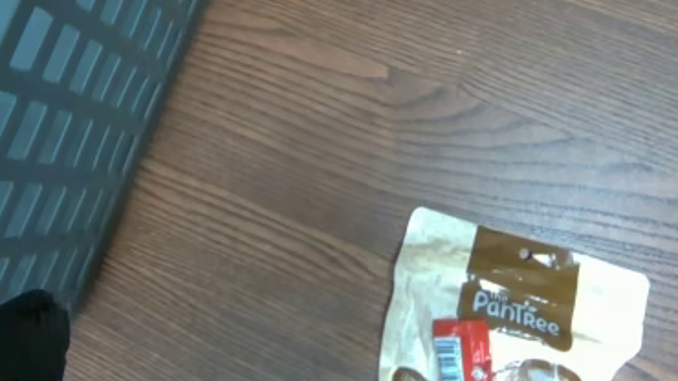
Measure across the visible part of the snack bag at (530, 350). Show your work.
True size ≈ 14.5 cm
Endpoints: (384, 324), (619, 367)
Apparent size = √((619 − 384)² + (367 − 324)²) = 239 px
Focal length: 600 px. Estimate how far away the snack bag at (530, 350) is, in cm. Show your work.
Depth = focal length × true size / apparent size = 600 × 14.5 / 239 = 36.4 cm
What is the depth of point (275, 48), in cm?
42.8
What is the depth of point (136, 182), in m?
0.417
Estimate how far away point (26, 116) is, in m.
0.254
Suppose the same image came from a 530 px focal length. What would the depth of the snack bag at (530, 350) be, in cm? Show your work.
Depth = focal length × true size / apparent size = 530 × 14.5 / 239 = 32.2 cm
